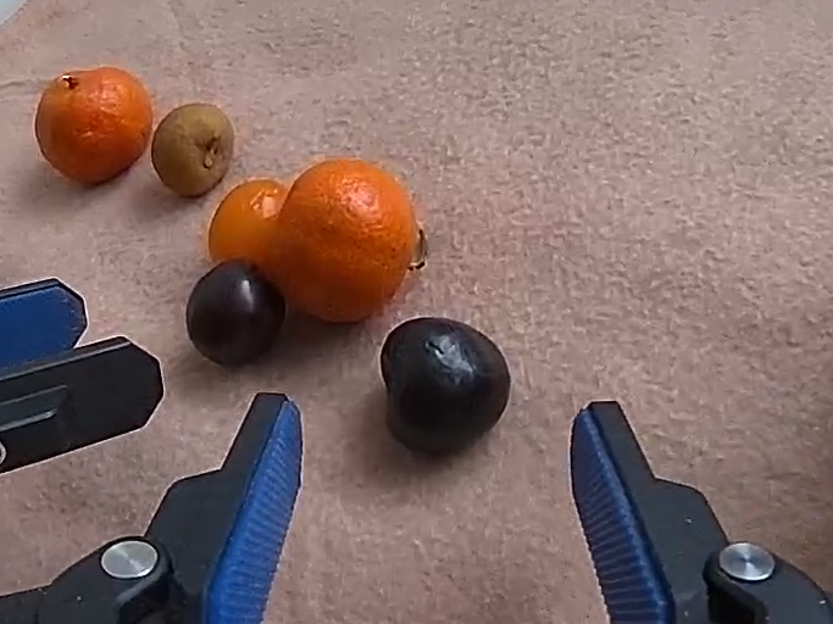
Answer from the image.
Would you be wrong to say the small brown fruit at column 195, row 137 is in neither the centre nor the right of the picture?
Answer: no
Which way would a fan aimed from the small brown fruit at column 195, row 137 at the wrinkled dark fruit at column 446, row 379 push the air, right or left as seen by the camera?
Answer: right
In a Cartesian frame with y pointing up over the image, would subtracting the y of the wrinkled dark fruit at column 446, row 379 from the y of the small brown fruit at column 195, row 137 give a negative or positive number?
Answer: positive
